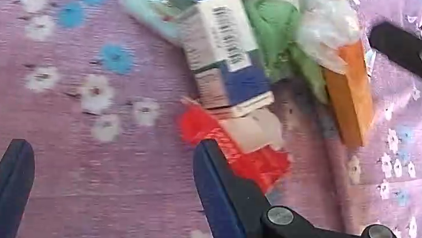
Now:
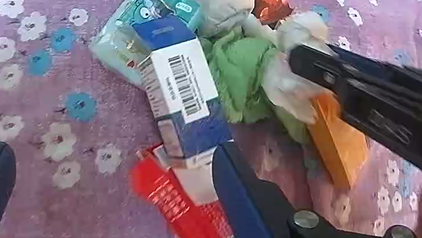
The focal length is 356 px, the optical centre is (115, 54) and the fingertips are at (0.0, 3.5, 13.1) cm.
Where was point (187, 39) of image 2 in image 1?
out of view
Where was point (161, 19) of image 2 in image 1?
out of view
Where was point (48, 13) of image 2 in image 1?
out of view
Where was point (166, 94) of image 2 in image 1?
[211, 42]
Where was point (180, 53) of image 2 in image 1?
[223, 5]
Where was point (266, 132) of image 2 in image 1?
[286, 92]
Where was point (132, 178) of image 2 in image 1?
[175, 129]
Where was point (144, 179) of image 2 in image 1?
[193, 127]
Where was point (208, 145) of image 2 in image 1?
[252, 93]
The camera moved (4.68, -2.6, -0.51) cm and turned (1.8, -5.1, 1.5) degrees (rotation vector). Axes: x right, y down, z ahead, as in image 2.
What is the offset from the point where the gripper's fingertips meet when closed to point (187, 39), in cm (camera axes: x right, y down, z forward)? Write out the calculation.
Same point in image 1: out of view, so can't triangulate
Depth ≈ 22.0 cm
Right of the camera ≈ 4.6 cm
Down from the camera ≈ -1.0 cm
From the fingertips = (right, down, depth) - fingertips = (4.6, -1.0, 22.0) - (0.0, 3.5, 13.1) = (4.6, -4.5, 8.9) cm
Between the fingers? no
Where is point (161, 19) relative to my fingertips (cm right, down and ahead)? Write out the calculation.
Same point in image 1: out of view, so can't triangulate
Depth ≈ 23.9 cm
Right of the camera = (x - centre x) * depth / focal length = (161 - 115) * 23.9 / 356 = 3.1 cm
Down from the camera = (y - centre y) * depth / focal length = (19 - 54) * 23.9 / 356 = -2.3 cm
From the fingertips = (right, down, depth) - fingertips = (3.1, -2.3, 23.9) - (0.0, 3.5, 13.1) = (3.1, -5.8, 10.8) cm
Between the fingers? no
